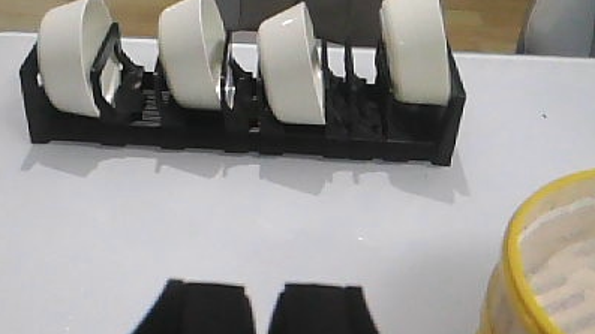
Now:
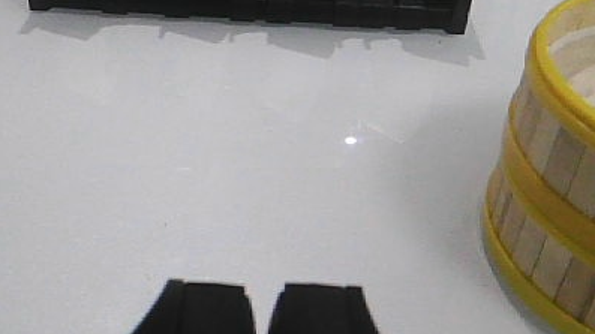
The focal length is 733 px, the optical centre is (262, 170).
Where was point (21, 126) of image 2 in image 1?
[20, 280]
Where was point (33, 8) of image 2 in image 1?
[34, 140]
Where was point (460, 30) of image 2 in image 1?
[446, 162]
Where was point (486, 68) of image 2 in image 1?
[470, 206]
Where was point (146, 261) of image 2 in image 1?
out of view
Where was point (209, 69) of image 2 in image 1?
[202, 209]
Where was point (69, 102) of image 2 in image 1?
[67, 251]
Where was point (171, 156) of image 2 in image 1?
hidden
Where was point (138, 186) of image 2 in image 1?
out of view
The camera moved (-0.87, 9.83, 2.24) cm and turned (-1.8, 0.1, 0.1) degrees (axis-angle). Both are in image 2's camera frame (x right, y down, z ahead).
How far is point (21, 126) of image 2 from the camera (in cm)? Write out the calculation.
Same point in image 1: (20, 280)
Lens distortion: small
Without the rotation = (20, 280) rotated by (1.8, -0.1, -0.1) degrees = (20, 257)
Parallax in y = 257 − 126 = 131 px
Pixels from centre = 257 − 170 = 87 px
Depth = (focal length × move down − pixels from centre × move ahead) ÷ parallax = (733 × 9.83 − 87 × 2.24) ÷ 131 = (7205.39 − 194.88) ÷ 131 = 7010.51 ÷ 131 = 53.5 cm
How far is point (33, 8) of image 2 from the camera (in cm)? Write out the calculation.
Same point in image 1: (34, 140)
Lens distortion: small
Without the rotation = (34, 140) rotated by (1.8, -0.1, -0.1) degrees = (32, 117)
Parallax in y = 117 − 8 = 109 px
Pixels from centre = 117 − 170 = -53 px
Depth = (focal length × move down − pixels from centre × move ahead) ÷ parallax = (733 × 9.83 − (-53) × 2.24) ÷ 109 = (7205.39 − (-118.72)) ÷ 109 = 7324.11 ÷ 109 = 67.2 cm
